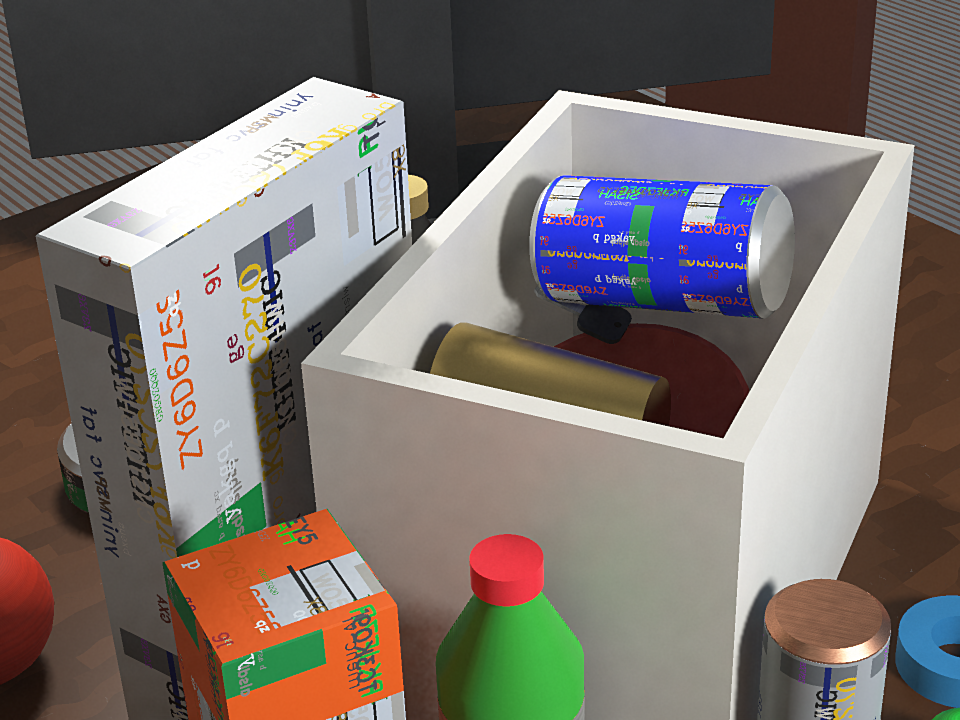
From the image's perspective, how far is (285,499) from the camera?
0.866 metres

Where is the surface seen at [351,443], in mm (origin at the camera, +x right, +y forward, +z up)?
(-57, 796, -37)

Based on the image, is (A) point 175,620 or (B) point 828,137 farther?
(B) point 828,137

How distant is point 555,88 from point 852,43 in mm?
835

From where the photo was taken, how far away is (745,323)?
1.024m

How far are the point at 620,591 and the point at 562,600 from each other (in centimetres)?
3.0

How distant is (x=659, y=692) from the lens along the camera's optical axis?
2.614 ft

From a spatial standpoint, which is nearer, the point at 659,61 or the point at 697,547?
the point at 697,547

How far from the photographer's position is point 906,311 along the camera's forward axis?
121.6 cm

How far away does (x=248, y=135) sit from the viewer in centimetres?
82.5

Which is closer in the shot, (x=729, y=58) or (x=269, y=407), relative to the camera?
(x=269, y=407)

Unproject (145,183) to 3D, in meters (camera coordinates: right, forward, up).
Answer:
(-0.147, 0.788, 0.077)

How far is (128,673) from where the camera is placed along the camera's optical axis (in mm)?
883

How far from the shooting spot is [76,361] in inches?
30.70

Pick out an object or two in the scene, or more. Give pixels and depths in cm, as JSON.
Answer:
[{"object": "key", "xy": [596, 319], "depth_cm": 94.5}, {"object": "box", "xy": [214, 340], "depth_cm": 78.5}]

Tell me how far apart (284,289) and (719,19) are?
60.6 centimetres

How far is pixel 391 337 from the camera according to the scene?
0.835m

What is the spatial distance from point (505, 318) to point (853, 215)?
197mm
